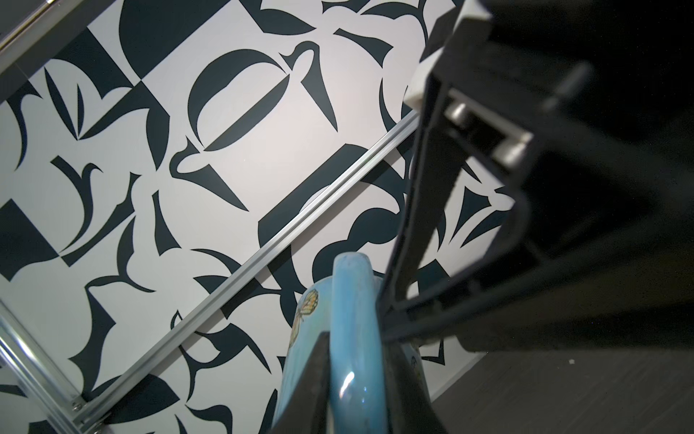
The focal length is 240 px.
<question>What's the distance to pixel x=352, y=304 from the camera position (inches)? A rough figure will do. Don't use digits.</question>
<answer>Four inches.</answer>
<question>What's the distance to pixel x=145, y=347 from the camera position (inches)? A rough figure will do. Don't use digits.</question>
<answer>Eighteen inches.</answer>
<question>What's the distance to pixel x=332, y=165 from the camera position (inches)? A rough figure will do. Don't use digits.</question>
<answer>Nineteen inches.</answer>
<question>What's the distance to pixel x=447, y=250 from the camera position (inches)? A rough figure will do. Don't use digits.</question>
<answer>Twenty inches.</answer>
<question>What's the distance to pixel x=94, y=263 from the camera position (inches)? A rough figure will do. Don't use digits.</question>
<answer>Eighteen inches.</answer>
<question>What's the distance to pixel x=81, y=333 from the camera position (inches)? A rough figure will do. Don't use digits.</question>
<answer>Eighteen inches.</answer>
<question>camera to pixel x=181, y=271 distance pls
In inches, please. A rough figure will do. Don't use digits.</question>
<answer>Eighteen inches.</answer>
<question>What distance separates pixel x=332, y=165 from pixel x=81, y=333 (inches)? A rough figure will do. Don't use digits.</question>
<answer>Twenty-two inches.</answer>
